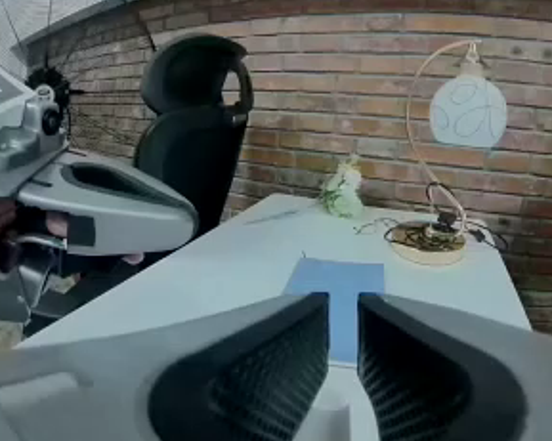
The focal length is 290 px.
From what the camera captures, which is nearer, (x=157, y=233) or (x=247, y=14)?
(x=157, y=233)

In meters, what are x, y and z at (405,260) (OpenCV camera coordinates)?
(0.239, 0.083, 0.517)

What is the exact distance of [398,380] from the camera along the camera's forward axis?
0.087m

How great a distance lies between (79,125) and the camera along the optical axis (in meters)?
1.481

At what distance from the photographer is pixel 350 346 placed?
343 mm

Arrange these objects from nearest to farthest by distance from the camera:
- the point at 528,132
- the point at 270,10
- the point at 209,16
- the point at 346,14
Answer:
the point at 528,132 < the point at 346,14 < the point at 270,10 < the point at 209,16

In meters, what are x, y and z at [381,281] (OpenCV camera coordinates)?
(0.162, 0.102, 0.447)

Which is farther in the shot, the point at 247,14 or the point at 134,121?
the point at 134,121

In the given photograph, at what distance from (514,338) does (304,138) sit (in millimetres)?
833

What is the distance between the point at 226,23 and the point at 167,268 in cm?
79.4

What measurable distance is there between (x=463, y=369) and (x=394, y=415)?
0.144ft

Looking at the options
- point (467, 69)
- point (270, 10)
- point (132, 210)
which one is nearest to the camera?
point (132, 210)

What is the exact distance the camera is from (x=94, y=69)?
4.268 ft

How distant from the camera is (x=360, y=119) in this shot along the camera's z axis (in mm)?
745

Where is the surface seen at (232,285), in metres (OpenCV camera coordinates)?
(-0.071, 0.104, 0.485)

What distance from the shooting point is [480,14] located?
1.586 ft

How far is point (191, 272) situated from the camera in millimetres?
521

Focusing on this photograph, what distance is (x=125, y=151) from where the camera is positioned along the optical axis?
4.304ft

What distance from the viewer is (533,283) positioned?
0.658m

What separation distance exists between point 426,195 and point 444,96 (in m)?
0.401

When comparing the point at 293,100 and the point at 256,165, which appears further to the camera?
the point at 256,165

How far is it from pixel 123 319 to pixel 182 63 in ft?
1.468

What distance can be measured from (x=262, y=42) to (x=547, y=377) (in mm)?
969
